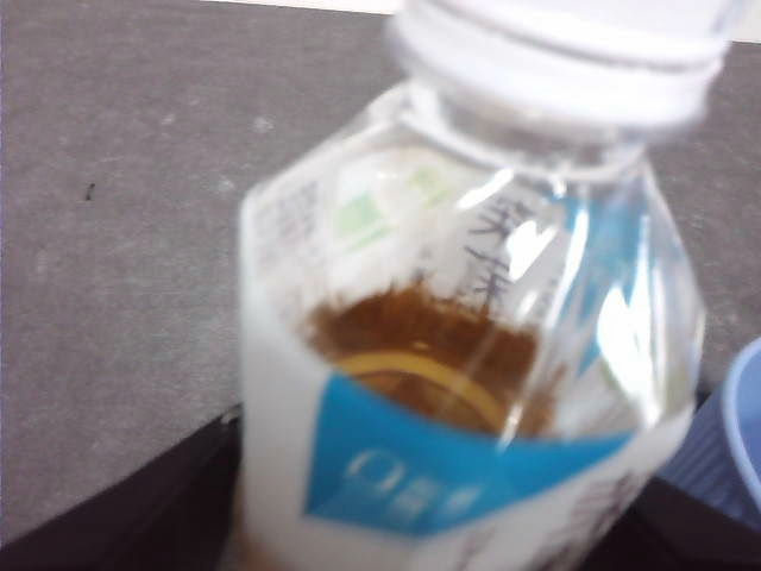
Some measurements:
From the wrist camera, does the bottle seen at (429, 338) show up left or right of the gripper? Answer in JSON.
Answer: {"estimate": "right"}
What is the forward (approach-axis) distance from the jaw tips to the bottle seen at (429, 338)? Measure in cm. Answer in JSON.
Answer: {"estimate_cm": 10.1}
